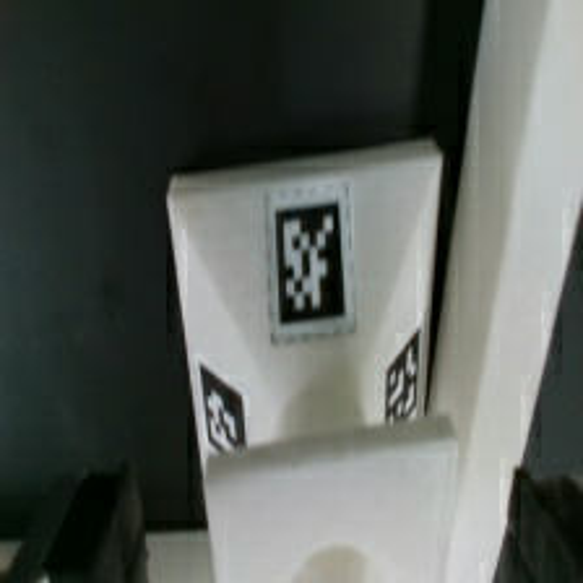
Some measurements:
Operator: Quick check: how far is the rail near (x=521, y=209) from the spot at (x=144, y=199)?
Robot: 11.4 centimeters
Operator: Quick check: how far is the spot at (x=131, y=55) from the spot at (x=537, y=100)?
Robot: 11.2 centimeters
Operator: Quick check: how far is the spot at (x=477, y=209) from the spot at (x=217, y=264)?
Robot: 8.1 centimeters
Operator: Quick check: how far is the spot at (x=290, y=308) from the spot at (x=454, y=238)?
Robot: 6.1 centimeters
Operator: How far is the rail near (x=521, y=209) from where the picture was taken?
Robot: 11.2 centimeters
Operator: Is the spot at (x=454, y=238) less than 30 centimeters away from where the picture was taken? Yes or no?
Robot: yes
